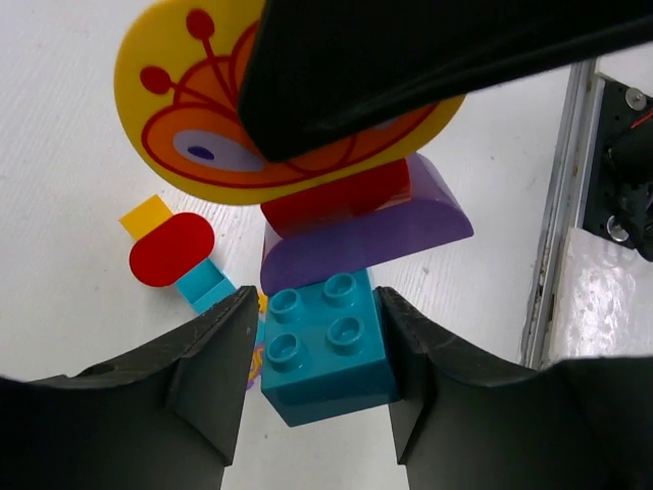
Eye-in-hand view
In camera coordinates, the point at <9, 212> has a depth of 0.314 meters.
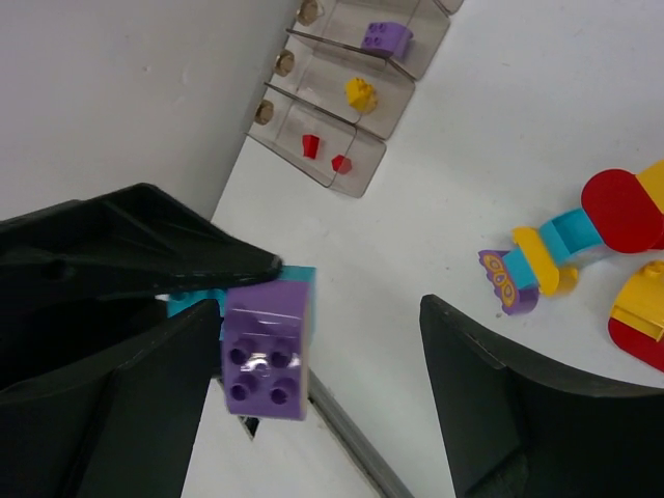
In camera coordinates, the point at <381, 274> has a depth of 0.484 meters.
